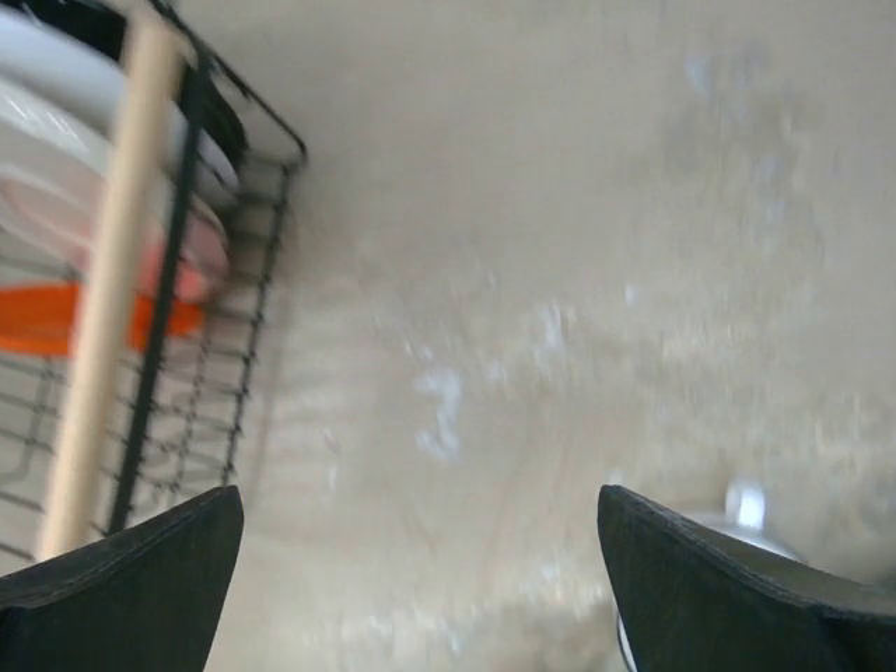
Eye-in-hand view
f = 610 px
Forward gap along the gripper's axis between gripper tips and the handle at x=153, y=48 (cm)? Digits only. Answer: 17.2
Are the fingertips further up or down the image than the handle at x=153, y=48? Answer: down
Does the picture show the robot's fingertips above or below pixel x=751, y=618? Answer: above
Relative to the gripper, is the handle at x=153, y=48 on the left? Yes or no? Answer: yes
